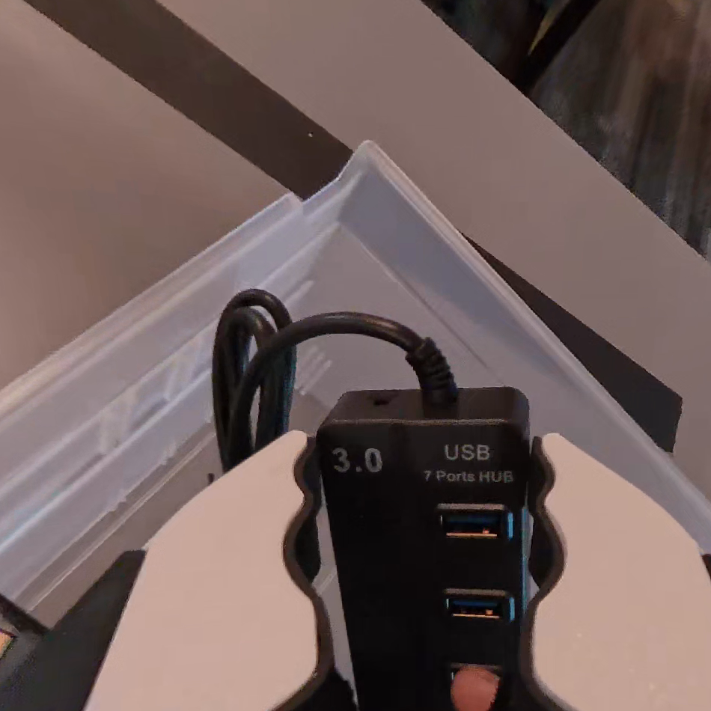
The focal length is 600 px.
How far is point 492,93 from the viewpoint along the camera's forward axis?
0.416 metres

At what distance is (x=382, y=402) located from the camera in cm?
13.7

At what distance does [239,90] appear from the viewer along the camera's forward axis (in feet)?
1.049

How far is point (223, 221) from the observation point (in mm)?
282

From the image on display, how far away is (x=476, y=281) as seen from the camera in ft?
0.605

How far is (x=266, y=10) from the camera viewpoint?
0.353m

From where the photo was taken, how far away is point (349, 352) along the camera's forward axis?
0.249 meters
